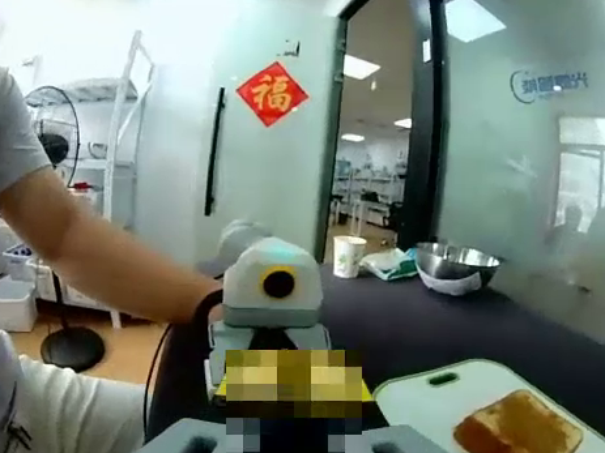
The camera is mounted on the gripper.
### Which one is less deep in the scene, the surface at column 235, row 106 or the surface at column 309, row 294?
surface at column 309, row 294

### What's the depth of the surface at column 163, row 7 in this frame in metres? Roughly is fine. Just the number.
1.3

### Measure the straight-line distance from the surface at column 235, row 106 to the surface at column 163, row 7. (Unit: metres) Roughly is fine. Just the number.
1.0

### What's the distance from my viewpoint to the surface at column 303, row 222 in metres? Roughly is fine. Just the number.
1.8

